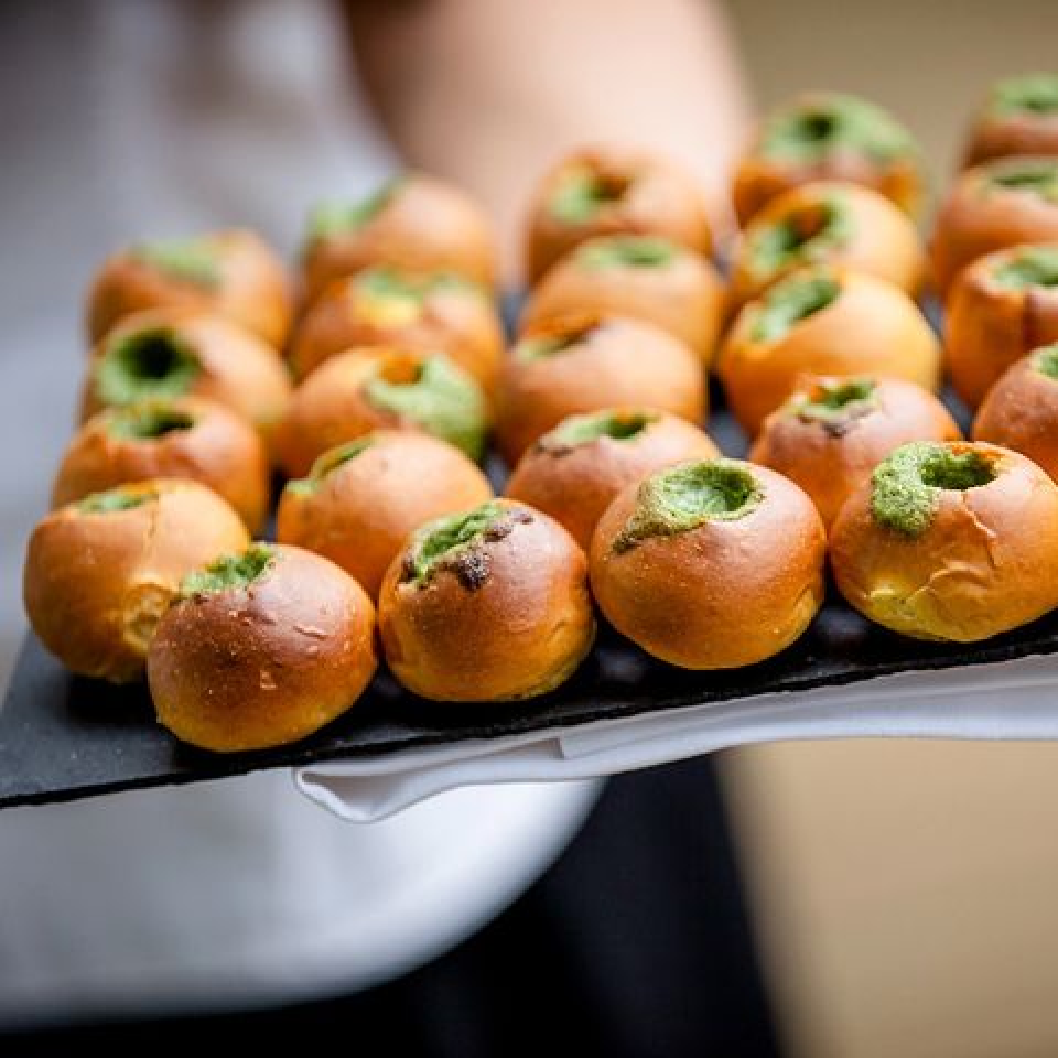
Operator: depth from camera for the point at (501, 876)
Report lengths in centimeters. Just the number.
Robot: 74.3
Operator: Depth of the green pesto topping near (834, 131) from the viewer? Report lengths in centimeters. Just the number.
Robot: 63.2
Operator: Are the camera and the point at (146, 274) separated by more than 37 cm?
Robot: Yep.
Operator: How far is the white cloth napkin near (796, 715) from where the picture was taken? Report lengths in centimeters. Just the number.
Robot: 50.3
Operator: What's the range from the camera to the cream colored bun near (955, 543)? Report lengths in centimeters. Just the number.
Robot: 48.2
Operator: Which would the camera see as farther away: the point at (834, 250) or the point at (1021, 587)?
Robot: point at (834, 250)
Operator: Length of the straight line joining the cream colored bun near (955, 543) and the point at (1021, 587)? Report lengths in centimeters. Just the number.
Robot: 1.4
